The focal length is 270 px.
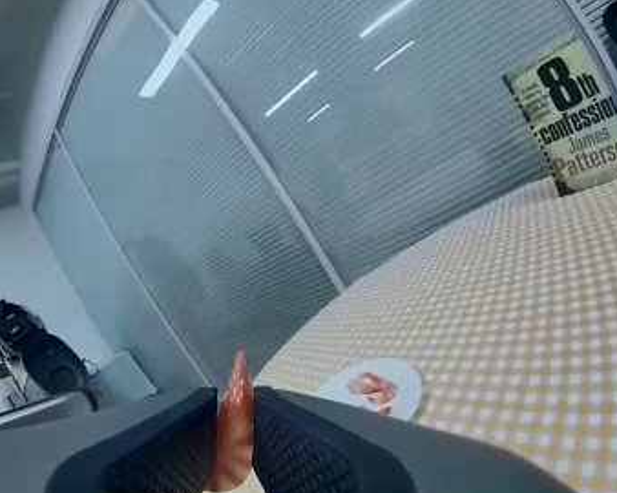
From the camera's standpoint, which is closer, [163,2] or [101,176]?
[163,2]

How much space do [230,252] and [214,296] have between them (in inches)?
10.64

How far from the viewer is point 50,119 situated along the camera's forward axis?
1217 mm

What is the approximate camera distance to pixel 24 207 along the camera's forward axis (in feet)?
5.537

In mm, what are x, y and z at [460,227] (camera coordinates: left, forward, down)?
(-378, 677, -47)

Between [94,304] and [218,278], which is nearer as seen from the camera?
[218,278]

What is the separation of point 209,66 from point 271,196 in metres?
0.547

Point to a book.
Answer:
(579, 117)

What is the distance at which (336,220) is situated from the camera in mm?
947

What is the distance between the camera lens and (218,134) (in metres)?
0.966

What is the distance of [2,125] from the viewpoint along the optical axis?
1.357 m

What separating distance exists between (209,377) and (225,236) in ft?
3.105

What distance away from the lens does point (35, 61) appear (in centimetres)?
108.3

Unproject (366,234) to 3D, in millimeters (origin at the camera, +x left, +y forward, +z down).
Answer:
(-190, 933, -39)

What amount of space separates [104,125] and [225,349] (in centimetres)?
136.7

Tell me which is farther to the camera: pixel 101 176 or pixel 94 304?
pixel 94 304

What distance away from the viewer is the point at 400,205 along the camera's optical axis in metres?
0.866

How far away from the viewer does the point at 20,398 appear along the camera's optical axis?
119.4cm
